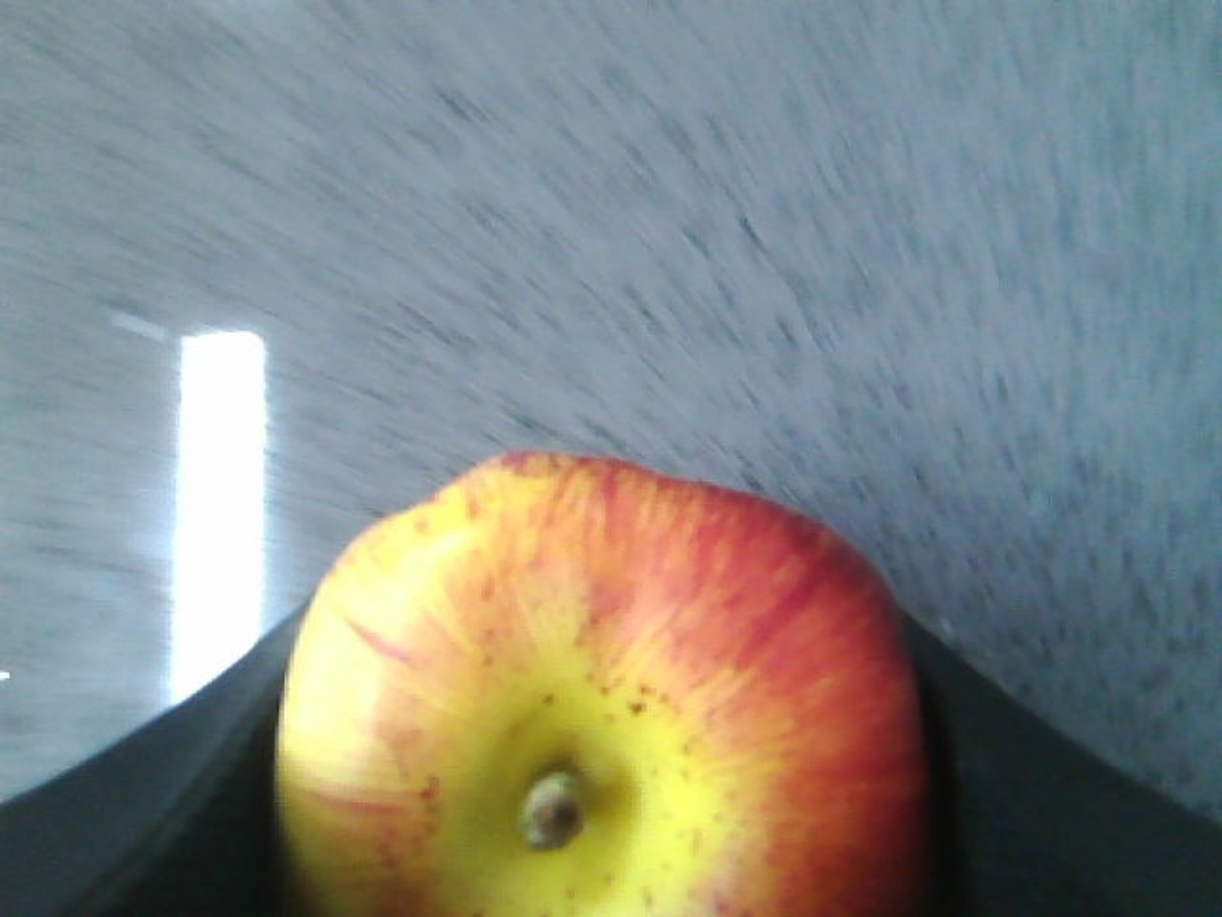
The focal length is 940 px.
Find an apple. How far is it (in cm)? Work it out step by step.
Location: (592, 686)
Opposite edges: (285, 684), (915, 684)
Size in pixels = 915 - 285 = 630 px
Actual size ≈ 5.8 cm
Distance from the camera = focal length · actual size / size in pixels = 940 · 5.8 / 630 = 8.7 cm
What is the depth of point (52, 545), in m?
0.206
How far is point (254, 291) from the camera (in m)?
0.209
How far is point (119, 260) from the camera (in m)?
0.214
